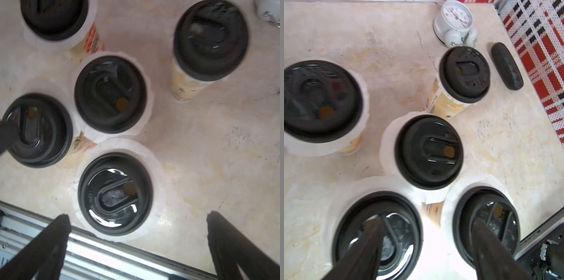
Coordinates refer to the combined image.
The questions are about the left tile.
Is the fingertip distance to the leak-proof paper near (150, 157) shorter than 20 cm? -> yes
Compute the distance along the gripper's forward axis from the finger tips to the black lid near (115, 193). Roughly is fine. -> around 7 cm
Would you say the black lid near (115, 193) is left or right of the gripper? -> left
